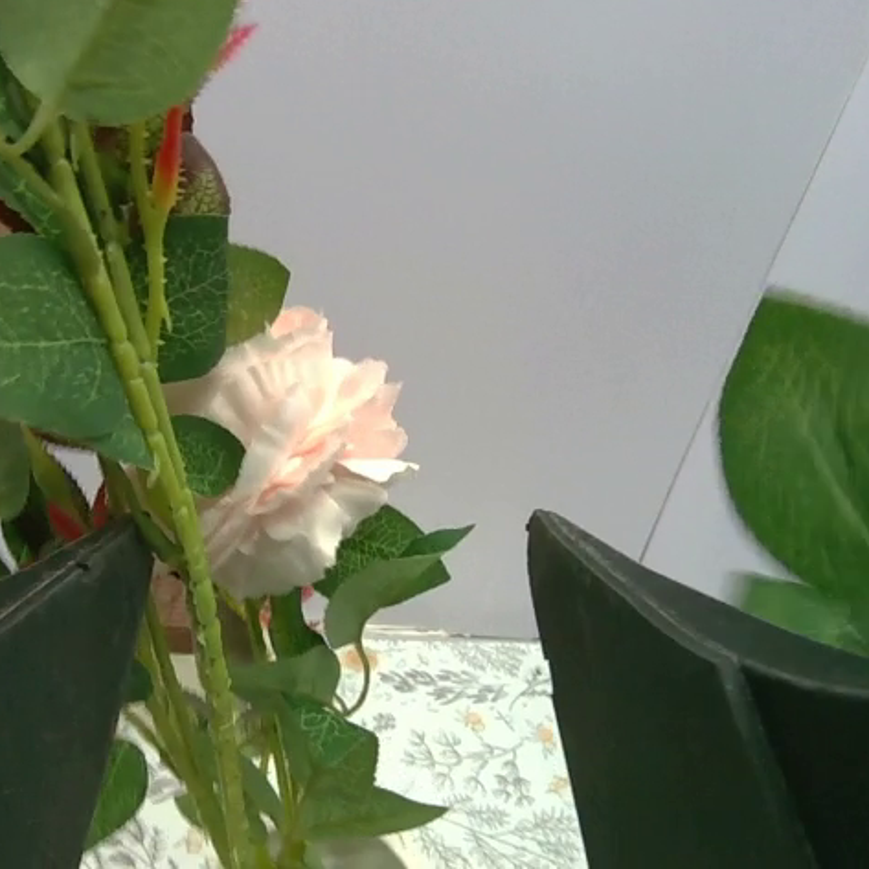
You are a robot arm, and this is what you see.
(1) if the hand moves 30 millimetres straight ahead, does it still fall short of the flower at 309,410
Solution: No
